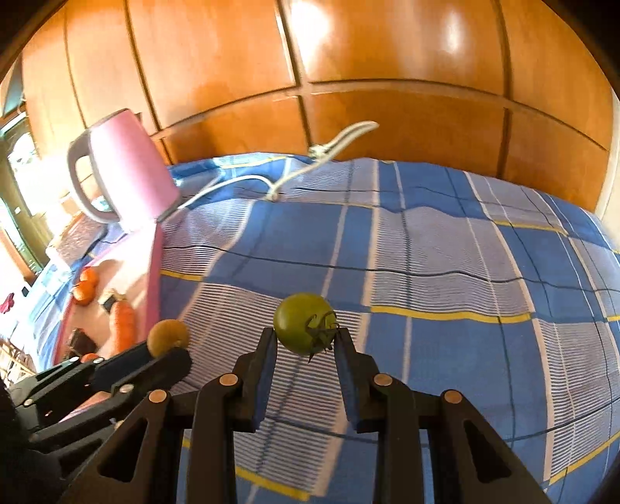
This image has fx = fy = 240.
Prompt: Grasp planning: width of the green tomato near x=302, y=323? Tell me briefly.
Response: Approximately 31mm.

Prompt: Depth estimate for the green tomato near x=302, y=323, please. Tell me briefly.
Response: It's about 109mm away.

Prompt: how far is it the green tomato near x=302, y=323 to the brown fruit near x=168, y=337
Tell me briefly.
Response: Looks like 82mm.

